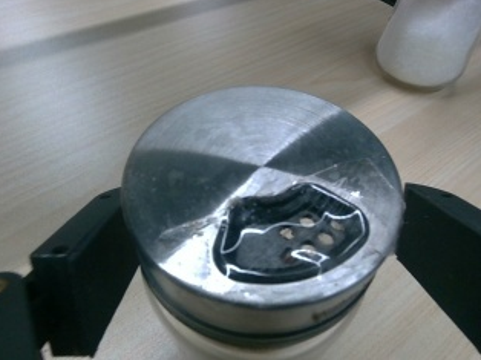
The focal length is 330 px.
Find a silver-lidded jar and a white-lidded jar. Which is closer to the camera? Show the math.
Silver-lidded jar: pixel (262, 206), depth: about 8.8 cm
White-lidded jar: pixel (432, 31), depth: about 24.2 cm
Depths: 8.8 < 24.2
Answer: silver-lidded jar
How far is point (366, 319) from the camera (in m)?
0.173
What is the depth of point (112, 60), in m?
0.318
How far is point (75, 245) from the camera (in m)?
0.067
